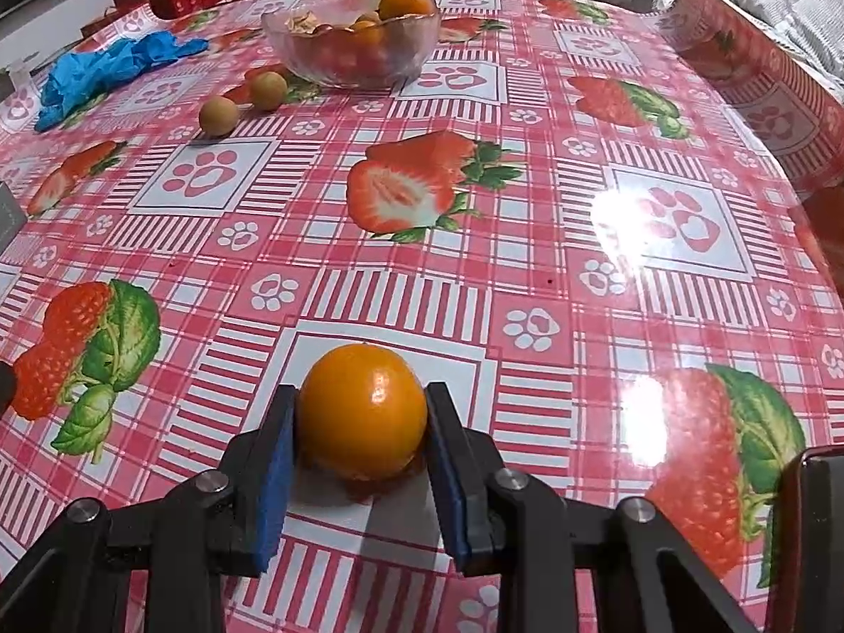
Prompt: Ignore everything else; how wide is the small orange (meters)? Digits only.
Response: 0.032

